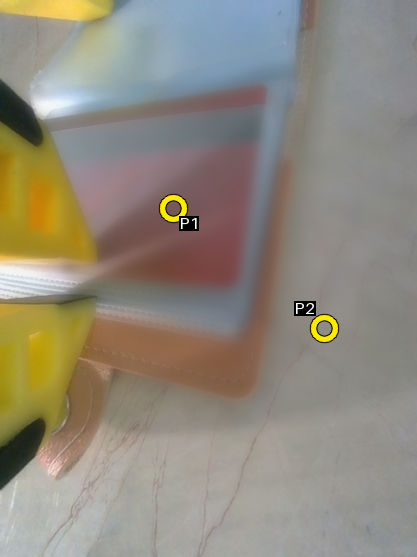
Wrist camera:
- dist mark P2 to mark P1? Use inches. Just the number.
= 2.0
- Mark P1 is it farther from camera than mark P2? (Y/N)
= Y
